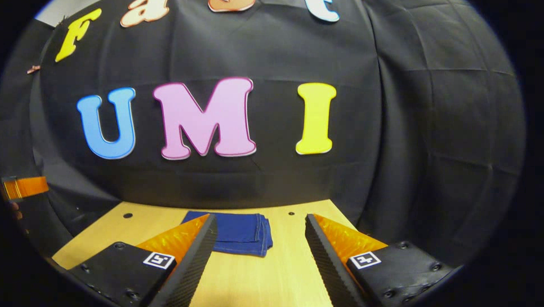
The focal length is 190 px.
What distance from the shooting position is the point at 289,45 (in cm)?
58.1

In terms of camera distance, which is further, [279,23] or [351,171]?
[351,171]

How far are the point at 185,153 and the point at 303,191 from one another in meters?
0.529

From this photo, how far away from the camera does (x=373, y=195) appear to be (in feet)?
2.685

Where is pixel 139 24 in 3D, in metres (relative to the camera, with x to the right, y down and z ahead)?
(-0.540, -0.597, 0.401)

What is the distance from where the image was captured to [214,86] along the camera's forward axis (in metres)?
0.568

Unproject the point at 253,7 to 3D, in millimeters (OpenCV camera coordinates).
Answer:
(-59, -658, 495)

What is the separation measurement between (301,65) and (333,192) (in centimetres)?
65.4

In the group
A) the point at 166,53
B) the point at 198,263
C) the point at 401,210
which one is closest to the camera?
the point at 198,263

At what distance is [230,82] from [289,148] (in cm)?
35.7

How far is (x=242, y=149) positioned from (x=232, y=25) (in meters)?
0.552

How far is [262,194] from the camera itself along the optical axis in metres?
0.756

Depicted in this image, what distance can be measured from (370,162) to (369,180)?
4.58 inches

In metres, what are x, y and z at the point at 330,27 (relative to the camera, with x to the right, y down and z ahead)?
(0.278, -0.616, 0.586)

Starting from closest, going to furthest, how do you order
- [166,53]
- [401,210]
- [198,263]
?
[198,263] → [166,53] → [401,210]

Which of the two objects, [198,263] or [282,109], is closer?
[198,263]

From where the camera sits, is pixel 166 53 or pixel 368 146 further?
pixel 368 146

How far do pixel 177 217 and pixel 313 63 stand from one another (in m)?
0.927

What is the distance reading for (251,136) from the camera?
2.144 feet

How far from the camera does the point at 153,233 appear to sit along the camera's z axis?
53.4 centimetres

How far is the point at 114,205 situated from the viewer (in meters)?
0.654

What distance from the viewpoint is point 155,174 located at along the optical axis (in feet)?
2.089

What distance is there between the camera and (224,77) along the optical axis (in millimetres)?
568
